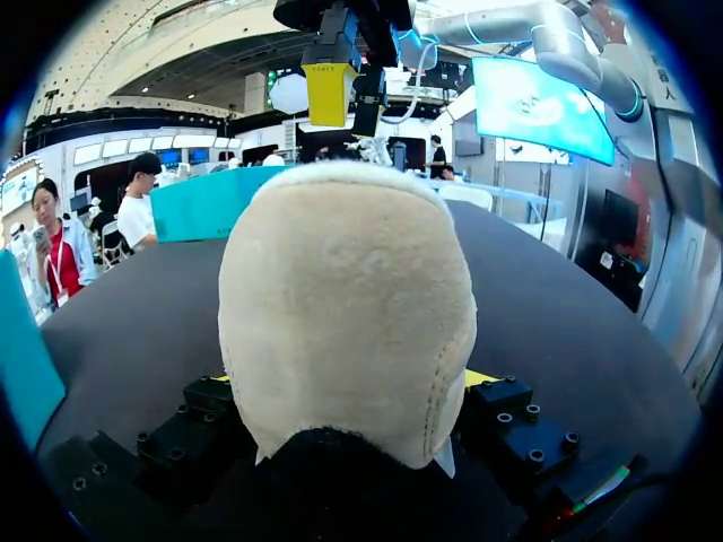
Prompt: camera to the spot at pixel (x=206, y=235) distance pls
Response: 42.9 centimeters

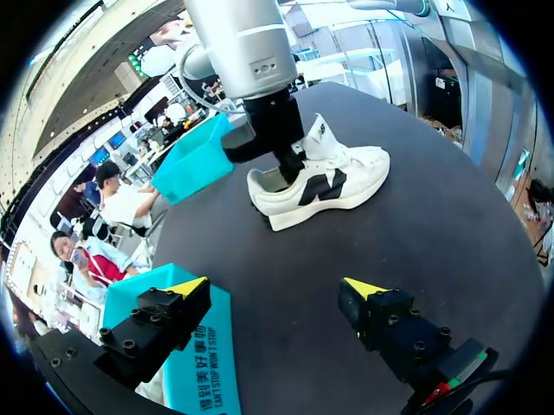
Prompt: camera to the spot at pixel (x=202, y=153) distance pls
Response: 53.0 centimeters

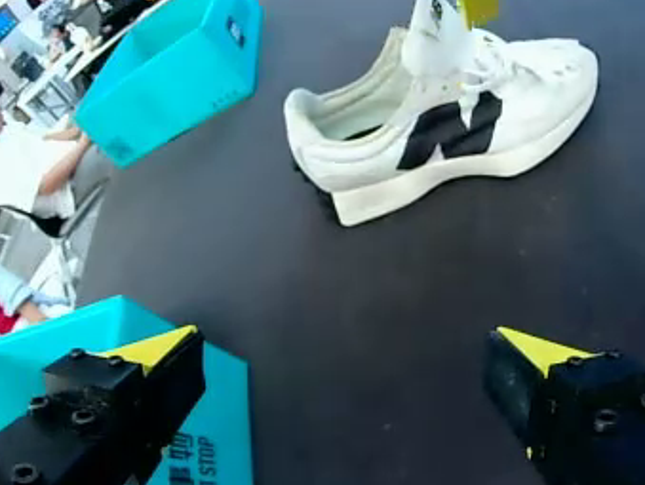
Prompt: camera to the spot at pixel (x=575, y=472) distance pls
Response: 5.3 centimeters

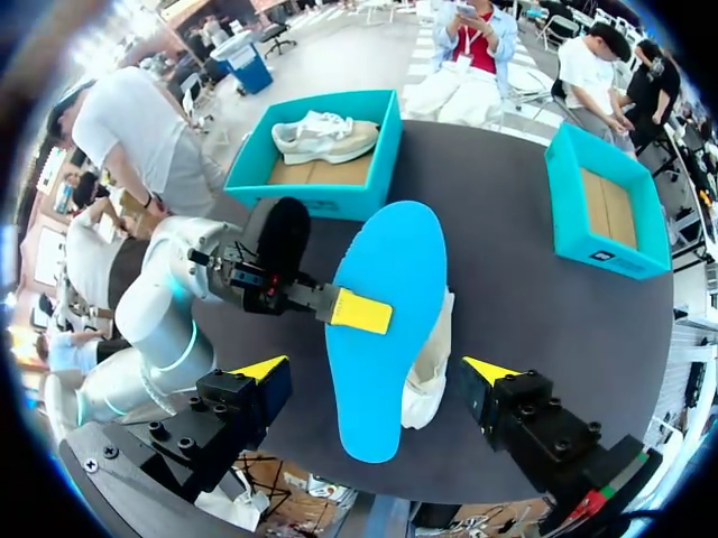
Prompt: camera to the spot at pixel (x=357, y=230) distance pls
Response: 51.8 centimeters

